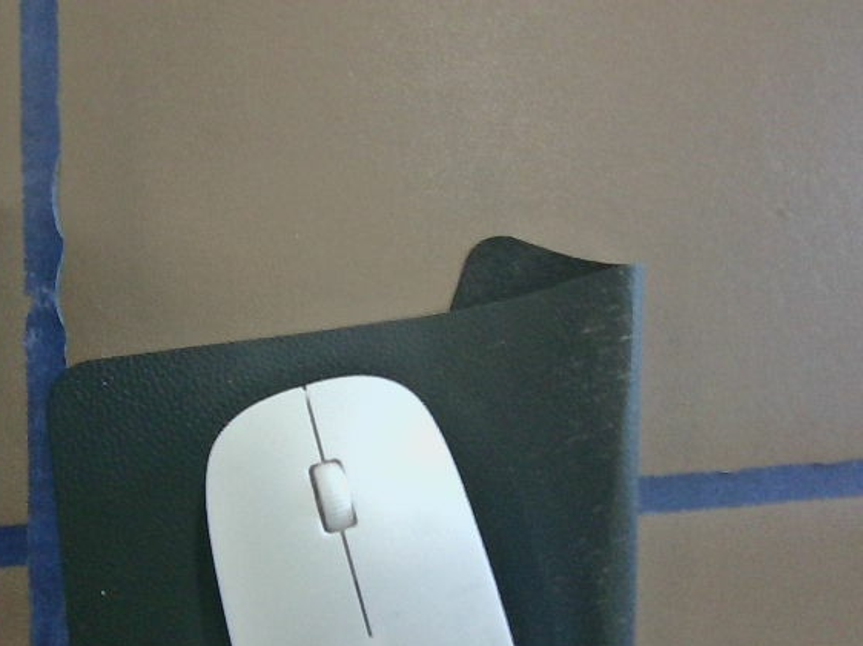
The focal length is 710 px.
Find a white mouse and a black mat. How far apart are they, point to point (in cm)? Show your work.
White mouse: pixel (358, 583), depth ~ 15.6 cm
Black mat: pixel (556, 462), depth ~ 18.2 cm
Difference in the image plane ~ 5.5 cm
Depth difference = 18.2 - 15.6 = 2.6 cm
Total distance = sqrt(difference in the image plane**2 + depth difference**2) = sqrt(5.5**2 + 2.6**2) = 6.1 cm
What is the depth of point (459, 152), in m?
0.194
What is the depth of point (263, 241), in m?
0.186
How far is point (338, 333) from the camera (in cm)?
18.3
